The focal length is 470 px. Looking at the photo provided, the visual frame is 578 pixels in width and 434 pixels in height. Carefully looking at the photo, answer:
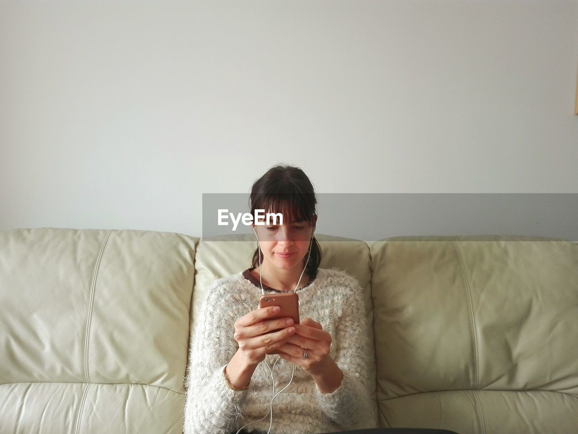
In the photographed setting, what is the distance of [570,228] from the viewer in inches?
69.0

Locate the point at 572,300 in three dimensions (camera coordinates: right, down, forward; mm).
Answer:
(819, 242, 1370)

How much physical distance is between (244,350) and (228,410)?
0.15m

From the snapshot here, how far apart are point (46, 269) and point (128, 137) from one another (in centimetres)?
54

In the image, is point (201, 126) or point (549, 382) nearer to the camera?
point (549, 382)

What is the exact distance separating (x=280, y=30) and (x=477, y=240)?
38.1 inches

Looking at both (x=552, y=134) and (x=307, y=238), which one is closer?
(x=307, y=238)

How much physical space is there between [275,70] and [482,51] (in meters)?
0.74

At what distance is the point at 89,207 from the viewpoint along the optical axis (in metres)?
1.68

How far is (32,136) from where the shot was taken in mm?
1654

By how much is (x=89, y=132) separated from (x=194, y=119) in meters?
0.37

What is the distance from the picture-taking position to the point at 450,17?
167 centimetres

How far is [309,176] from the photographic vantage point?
168 cm

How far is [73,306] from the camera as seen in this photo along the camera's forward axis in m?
1.35

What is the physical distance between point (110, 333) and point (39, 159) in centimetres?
73

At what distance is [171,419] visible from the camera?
1.29 m

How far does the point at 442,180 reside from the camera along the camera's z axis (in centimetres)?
171

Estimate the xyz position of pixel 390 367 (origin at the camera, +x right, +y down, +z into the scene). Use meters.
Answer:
(0.29, 0.43, 1.35)

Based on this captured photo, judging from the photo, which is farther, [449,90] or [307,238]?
[449,90]

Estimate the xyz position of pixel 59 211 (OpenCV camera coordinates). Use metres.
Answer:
(-0.81, -0.02, 1.67)

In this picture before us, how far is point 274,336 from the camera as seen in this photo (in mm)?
963
